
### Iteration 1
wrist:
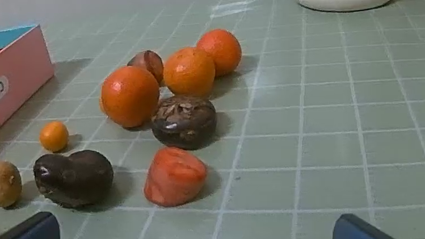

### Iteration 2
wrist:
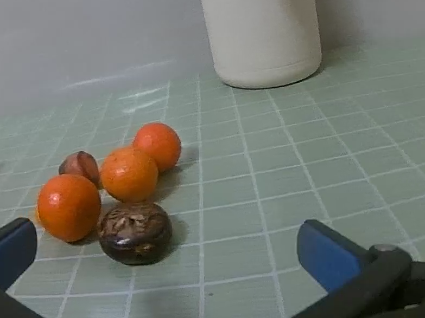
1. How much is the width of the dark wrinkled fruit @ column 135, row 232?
4.1 centimeters.
